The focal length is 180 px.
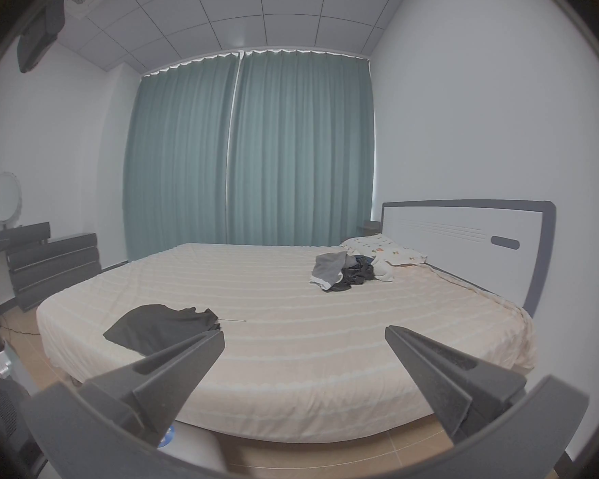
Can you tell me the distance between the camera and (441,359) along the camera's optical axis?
0.160 feet

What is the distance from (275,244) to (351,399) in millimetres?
1794

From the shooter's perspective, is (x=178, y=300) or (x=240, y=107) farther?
(x=240, y=107)

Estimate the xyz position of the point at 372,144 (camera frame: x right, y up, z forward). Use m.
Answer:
(0.862, 1.128, 1.855)

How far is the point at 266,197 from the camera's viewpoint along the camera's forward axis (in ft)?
6.29

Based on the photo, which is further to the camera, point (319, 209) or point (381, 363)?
point (319, 209)

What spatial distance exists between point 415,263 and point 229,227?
1841mm

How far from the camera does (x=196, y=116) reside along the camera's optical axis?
5.556 ft

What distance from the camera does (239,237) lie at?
1.98m

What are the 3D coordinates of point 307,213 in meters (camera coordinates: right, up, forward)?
(0.086, 0.291, 1.971)

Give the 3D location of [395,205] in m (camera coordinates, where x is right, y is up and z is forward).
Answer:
(0.857, 0.300, 1.439)

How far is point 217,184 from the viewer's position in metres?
1.85

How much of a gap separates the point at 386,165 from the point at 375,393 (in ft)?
6.19

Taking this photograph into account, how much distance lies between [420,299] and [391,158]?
144.2 cm

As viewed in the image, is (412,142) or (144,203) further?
(144,203)

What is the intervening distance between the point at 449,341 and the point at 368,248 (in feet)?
2.89

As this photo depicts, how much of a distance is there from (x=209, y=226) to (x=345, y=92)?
230.8 centimetres

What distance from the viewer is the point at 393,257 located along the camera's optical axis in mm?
1073

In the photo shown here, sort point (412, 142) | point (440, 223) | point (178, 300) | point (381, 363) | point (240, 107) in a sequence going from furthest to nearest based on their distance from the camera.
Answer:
1. point (240, 107)
2. point (412, 142)
3. point (440, 223)
4. point (178, 300)
5. point (381, 363)

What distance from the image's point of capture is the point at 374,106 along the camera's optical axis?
1758mm

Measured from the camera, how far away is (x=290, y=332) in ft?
1.50

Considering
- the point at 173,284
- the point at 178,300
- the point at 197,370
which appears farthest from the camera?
the point at 173,284

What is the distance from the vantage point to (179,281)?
726mm
